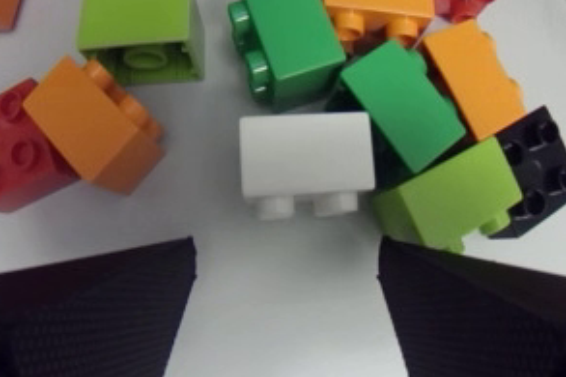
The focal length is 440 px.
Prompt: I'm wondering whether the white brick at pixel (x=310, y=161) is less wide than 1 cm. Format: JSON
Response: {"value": false}

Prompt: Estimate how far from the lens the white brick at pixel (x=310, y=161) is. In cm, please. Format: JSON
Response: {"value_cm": 10.3}

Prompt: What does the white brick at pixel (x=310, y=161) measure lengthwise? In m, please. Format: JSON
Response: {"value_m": 0.031}

